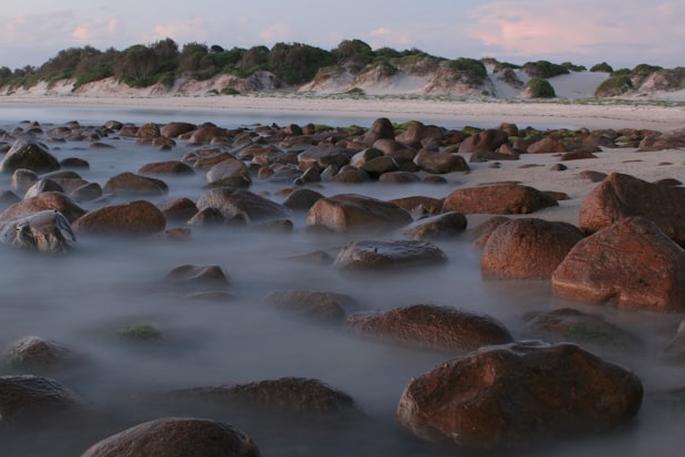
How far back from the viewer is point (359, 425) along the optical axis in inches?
88.2

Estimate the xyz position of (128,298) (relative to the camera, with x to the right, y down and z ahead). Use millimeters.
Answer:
(-955, 312, 3596)

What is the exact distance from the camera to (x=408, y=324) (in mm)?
2930

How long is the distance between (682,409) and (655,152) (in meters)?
8.73

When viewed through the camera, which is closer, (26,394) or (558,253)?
(26,394)

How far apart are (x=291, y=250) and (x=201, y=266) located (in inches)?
32.8

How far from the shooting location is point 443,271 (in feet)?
13.5

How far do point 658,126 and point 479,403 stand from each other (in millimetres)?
17373

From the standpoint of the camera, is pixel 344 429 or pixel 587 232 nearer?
pixel 344 429

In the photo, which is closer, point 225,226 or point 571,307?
point 571,307

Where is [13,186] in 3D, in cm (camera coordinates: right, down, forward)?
(-320, -41, 774)

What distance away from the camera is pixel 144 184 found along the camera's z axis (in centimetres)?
727

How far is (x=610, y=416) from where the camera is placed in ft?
7.34

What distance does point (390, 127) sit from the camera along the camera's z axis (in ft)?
40.3

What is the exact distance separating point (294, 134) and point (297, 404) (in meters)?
12.3

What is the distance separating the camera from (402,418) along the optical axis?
224 cm

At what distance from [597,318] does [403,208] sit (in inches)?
116

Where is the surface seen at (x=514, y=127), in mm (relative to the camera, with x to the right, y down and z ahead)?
(2933, -1737, 14256)

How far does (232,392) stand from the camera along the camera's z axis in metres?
2.40

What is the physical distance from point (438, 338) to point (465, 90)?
30644mm

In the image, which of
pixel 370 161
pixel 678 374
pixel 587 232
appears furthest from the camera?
pixel 370 161

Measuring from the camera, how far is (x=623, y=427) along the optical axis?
7.35 ft

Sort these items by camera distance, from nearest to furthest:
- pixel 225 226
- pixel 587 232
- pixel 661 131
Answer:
pixel 587 232 → pixel 225 226 → pixel 661 131
